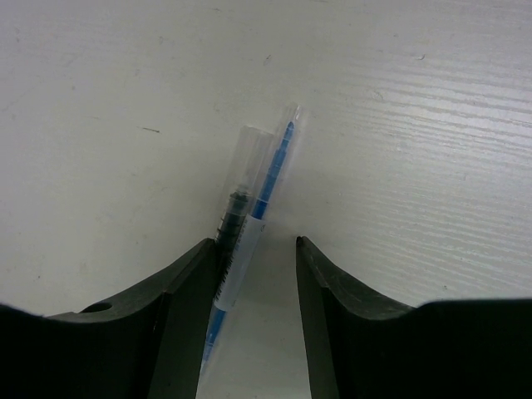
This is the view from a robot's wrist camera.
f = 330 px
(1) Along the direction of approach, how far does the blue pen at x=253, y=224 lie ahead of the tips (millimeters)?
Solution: 8 millimeters.
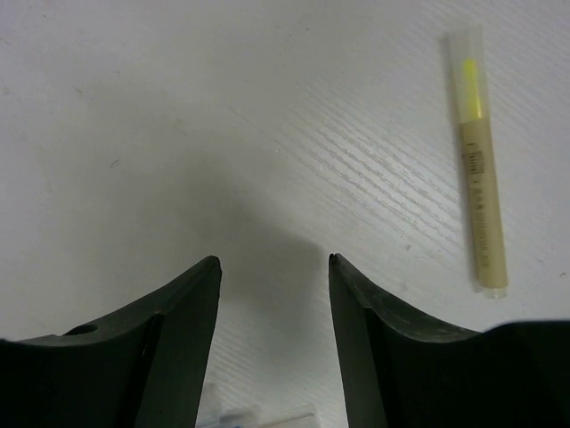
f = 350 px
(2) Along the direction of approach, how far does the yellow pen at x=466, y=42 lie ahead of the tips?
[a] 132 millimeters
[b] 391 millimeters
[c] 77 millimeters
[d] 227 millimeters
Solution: c
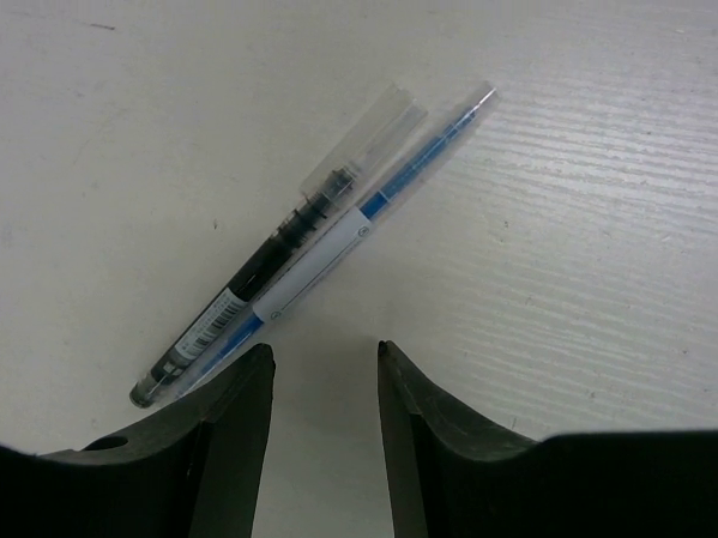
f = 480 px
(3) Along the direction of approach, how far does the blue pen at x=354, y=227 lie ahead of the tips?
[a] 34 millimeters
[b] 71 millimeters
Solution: a
